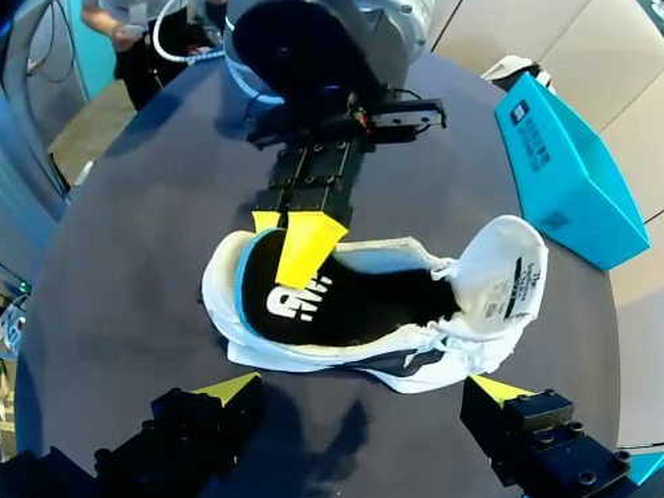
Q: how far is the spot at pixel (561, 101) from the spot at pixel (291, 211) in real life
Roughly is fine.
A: My estimate is 0.72 meters.
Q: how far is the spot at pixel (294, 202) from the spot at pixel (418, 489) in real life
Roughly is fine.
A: My estimate is 0.27 meters.
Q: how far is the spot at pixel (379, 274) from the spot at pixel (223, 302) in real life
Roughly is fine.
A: My estimate is 0.10 meters.
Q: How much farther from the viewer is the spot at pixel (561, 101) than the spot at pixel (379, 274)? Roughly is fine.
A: Close to 0.25 meters.
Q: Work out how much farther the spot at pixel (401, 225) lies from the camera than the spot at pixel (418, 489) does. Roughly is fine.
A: The spot at pixel (401, 225) sits 0.13 meters further back.
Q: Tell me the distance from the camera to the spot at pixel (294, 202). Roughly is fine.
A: It's roughly 0.14 meters from the lens.
